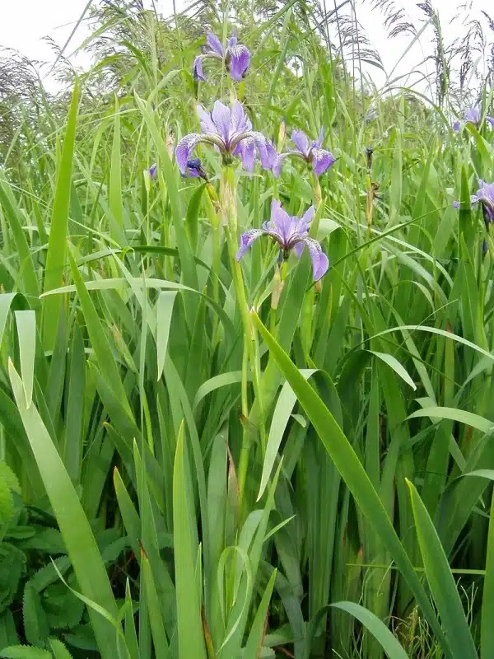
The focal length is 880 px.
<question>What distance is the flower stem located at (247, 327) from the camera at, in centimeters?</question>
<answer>86.3 centimeters</answer>
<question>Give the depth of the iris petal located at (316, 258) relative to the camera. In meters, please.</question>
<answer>0.914 meters</answer>
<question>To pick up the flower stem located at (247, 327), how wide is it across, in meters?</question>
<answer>0.007 meters</answer>
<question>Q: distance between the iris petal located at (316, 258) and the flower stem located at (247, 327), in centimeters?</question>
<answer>11.4 centimeters</answer>
